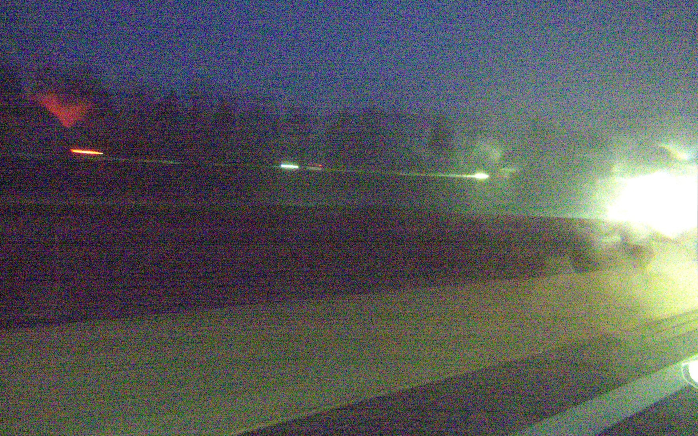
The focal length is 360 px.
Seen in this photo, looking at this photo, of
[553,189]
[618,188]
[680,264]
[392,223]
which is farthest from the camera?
[618,188]

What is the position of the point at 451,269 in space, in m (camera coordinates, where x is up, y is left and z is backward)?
(-0.55, -1.17, -4.20)

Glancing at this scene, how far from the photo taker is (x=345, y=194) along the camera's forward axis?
4642 cm

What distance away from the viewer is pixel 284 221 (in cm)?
428

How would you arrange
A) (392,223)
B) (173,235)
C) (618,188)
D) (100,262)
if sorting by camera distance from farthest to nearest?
(618,188) > (392,223) > (173,235) > (100,262)

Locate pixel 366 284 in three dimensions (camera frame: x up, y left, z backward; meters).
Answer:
(-0.59, -0.15, -3.45)

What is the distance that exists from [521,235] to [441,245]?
2029 mm

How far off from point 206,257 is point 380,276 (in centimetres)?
166

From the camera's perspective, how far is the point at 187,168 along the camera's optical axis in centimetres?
3639

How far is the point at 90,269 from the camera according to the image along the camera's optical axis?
280 cm

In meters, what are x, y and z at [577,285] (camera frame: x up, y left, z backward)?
(-0.88, -3.21, -5.09)

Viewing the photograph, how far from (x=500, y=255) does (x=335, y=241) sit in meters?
2.55

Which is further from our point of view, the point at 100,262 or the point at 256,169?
the point at 256,169

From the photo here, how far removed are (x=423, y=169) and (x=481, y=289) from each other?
51492mm

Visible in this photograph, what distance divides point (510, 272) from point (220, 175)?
3625 centimetres

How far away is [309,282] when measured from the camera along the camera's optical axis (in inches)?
132

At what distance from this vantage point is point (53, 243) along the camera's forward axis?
2.95 metres

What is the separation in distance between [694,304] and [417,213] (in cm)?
580

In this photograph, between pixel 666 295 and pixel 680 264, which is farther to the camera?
pixel 680 264

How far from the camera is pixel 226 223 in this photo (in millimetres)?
3914

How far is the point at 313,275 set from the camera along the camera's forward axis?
11.3 feet

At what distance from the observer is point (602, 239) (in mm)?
7133

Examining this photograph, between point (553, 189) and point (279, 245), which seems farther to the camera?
point (553, 189)
